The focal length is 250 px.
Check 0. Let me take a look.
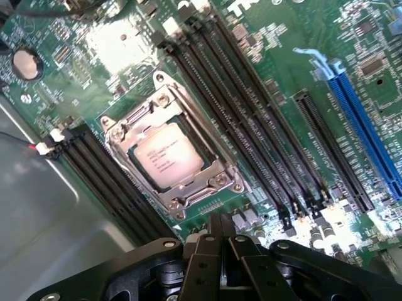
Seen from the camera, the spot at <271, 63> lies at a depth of 14.9 cm.
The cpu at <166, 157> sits 18.0 cm from the camera.
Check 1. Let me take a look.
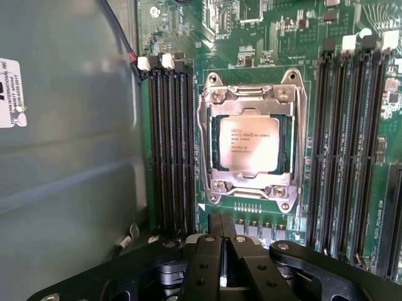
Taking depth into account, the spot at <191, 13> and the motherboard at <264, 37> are 5.8 cm apart.
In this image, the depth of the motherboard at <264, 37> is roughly 17.1 cm.
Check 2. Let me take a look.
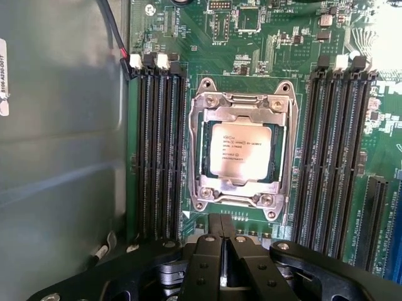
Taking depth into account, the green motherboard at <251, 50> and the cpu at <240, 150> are 7.3 cm apart.
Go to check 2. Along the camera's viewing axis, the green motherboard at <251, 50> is 17.7 cm out.
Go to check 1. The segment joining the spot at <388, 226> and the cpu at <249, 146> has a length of 10.8 cm.
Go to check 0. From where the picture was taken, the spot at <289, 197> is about 17.4 cm away.
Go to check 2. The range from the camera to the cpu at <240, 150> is 18.0 cm.
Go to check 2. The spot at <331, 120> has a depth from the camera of 17.0 cm.
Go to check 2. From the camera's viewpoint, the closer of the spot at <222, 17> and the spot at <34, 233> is the spot at <34, 233>.
